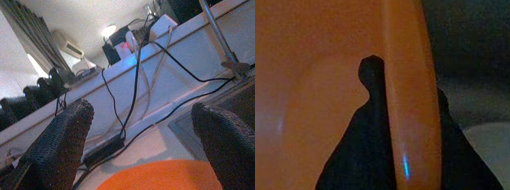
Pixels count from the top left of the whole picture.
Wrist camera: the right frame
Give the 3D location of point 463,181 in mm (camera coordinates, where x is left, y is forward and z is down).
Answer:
(-15, 61, 16)

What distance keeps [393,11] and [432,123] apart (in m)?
0.027

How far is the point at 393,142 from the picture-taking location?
0.209 feet

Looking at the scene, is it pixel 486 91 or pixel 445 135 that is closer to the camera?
pixel 445 135

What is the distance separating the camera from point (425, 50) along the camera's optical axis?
7.1 centimetres

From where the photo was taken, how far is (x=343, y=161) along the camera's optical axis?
0.066 metres

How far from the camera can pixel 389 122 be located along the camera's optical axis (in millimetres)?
70

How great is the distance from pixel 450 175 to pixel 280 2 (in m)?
0.151

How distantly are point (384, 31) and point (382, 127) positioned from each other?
0.021 m

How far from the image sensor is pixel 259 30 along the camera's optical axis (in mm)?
193

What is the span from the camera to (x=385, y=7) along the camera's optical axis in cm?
7.4

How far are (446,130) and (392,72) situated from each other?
17mm

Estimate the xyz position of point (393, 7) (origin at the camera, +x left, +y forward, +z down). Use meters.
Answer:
(-0.003, 0.073, -0.020)

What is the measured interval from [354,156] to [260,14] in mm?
151

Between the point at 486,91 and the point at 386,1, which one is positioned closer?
the point at 386,1

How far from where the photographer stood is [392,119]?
0.213 ft

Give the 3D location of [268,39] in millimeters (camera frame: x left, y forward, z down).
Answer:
(69, 193, -34)

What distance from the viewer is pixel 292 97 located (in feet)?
0.652

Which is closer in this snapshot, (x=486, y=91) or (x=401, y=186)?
(x=401, y=186)

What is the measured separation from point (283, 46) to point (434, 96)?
14.6cm

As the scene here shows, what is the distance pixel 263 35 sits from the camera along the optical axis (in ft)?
0.634
